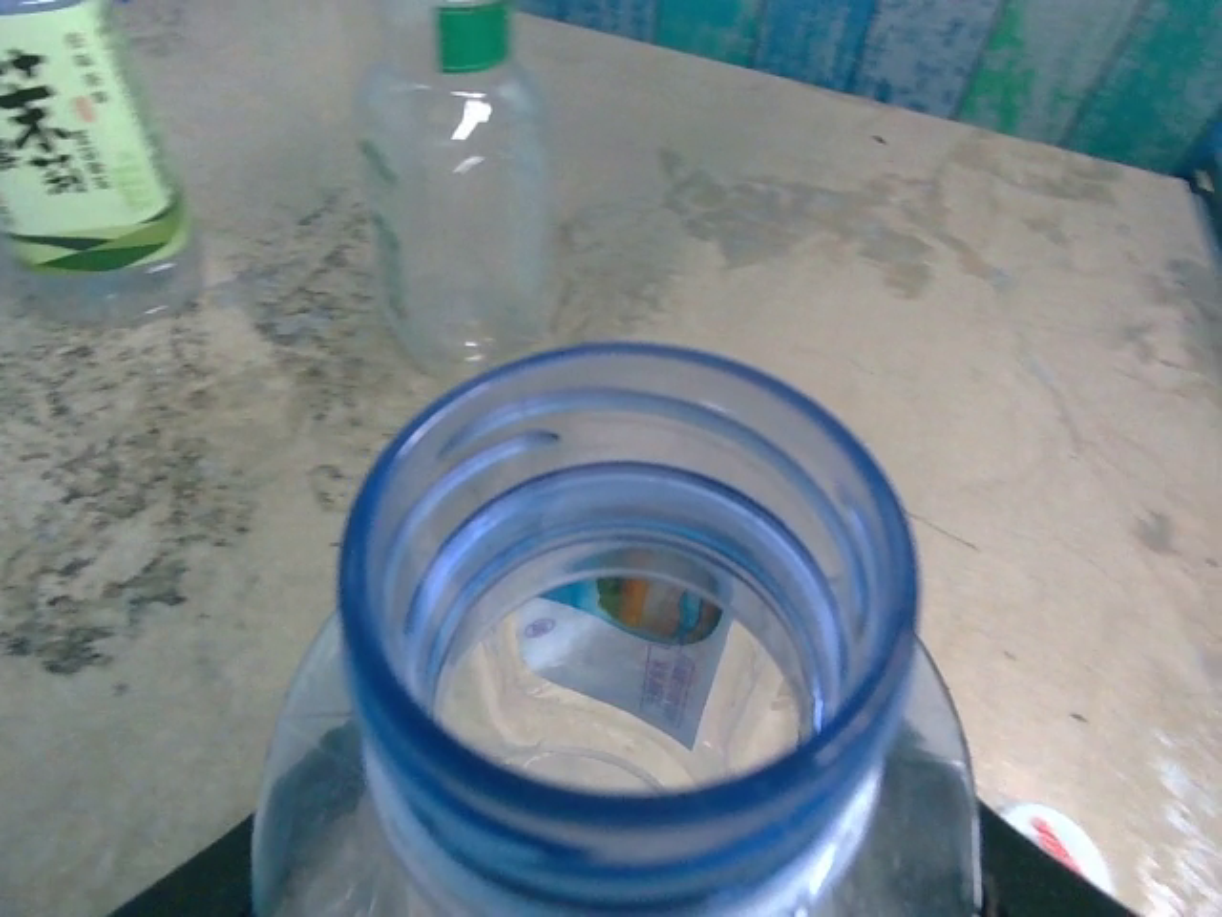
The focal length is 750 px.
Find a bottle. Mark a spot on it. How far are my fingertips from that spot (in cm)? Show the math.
Where the fingertips would meet: pixel (619, 718), depth ≈ 9.5 cm
Bottle: pixel (451, 113), depth ≈ 23.0 cm
Forward = object depth − fingertip depth = 23.0 − 9.5 = 13.5 cm
Right of the fingertips ≈ -5.1 cm
Down from the fingertips ≈ -14.0 cm
Distance = √(forward² + right² + down²) = √(13.5² + (-5.1)² + (-14.0)²) = 20.1 cm
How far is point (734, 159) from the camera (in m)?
0.442
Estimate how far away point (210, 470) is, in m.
0.261
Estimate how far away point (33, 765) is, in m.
0.195
